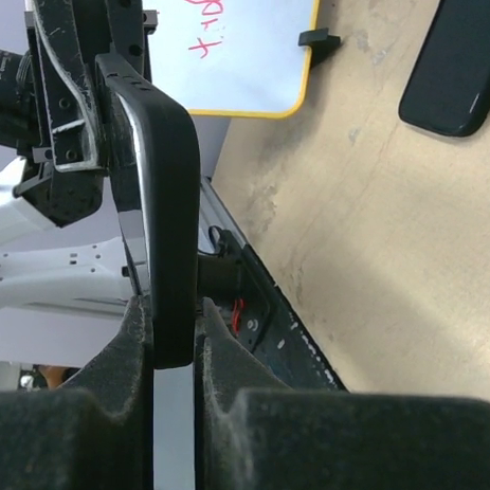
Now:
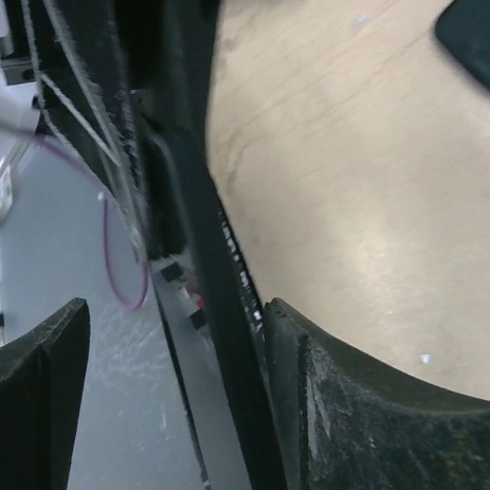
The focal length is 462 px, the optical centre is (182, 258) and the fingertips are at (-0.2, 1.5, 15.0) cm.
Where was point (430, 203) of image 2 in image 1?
[451, 244]
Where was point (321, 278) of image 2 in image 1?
[389, 349]
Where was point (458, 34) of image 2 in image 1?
[417, 110]
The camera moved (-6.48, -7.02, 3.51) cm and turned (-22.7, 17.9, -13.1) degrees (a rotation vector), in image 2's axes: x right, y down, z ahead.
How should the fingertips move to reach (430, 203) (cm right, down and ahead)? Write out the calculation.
Same point in image 1: (451, 244)
Lens distortion: small
Corrected for the turn = (451, 244) rotated by (22.7, -17.9, 13.1) degrees = (310, 107)
Shift in x = 310 - 430 = -120 px
Pixels from centre = 310 - 182 = 128 px
Depth = (focal length * move right - pixels from centre * move ahead) / shift = (462 * (-6.48) - 128 * 3.51) / (-120) = (-2993.76 - 449.28) / (-120) = -3443.04 / (-120) = 28.7 cm
Right of the camera ~ 15.6 cm
Down from the camera ~ -3.4 cm
From the fingertips = (right, down, depth) - fingertips = (15.6, -3.4, 28.7) - (-0.2, 1.5, 15.0) = (15.8, -4.9, 13.7) cm
Would the fingertips close on that exact spot? no
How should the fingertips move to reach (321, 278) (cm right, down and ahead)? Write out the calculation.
Same point in image 1: (389, 349)
Lens distortion: small
Corrected for the turn = (389, 349) rotated by (22.7, -17.9, 13.1) degrees = (228, 189)
Shift in x = 228 - 321 = -93 px
Pixels from centre = 228 - 182 = 46 px
Depth = (focal length * move right - pixels from centre * move ahead) / shift = (462 * (-6.48) - 46 * 3.51) / (-93) = (-2993.76 - 161.46) / (-93) = -3155.22 / (-93) = 33.9 cm
Right of the camera = (x - centre x) * depth / focal length = (321 - 182) * 33.9 / 462 = 10.2 cm
Down from the camera = (y - centre y) * depth / focal length = (278 - 258) * 33.9 / 462 = 1.5 cm
From the fingertips = (right, down, depth) - fingertips = (10.2, 1.5, 33.9) - (-0.2, 1.5, 15.0) = (10.4, 0.0, 18.9) cm
Would the fingertips close on that exact spot? no
